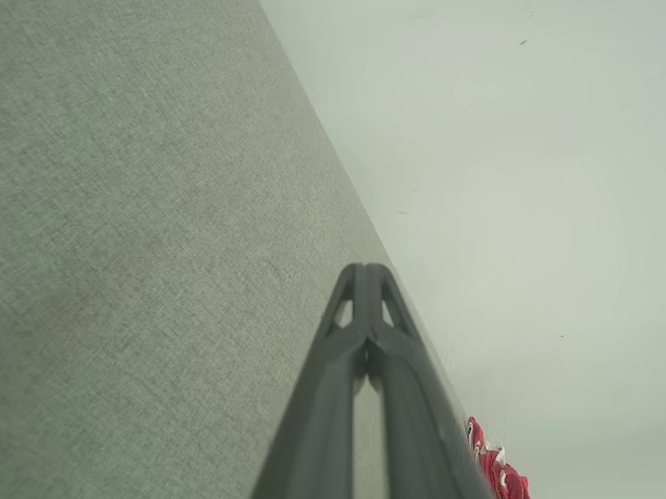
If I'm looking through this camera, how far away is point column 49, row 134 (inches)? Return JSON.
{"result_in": 6.1}

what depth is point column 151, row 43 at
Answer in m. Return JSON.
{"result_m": 0.225}

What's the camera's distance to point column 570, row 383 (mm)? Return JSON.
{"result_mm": 829}

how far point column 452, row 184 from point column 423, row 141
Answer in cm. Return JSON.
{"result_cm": 8.7}

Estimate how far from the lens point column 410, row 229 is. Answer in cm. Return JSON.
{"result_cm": 69.0}

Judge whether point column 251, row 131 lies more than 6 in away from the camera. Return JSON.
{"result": true}

